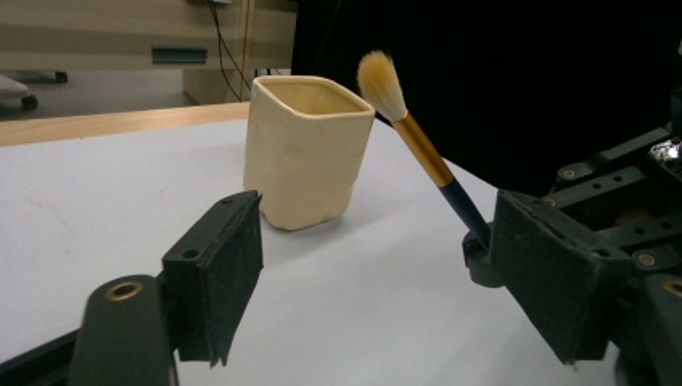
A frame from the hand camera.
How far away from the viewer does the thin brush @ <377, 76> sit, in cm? 9.8 cm or so.
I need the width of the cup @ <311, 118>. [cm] The cup @ <311, 118>: about 9.5 cm.
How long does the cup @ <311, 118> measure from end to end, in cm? About 13.5 cm.
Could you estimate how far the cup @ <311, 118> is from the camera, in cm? Roughly 23.7 cm from the viewpoint.
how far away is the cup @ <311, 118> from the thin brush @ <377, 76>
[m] The distance is about 0.143 m.
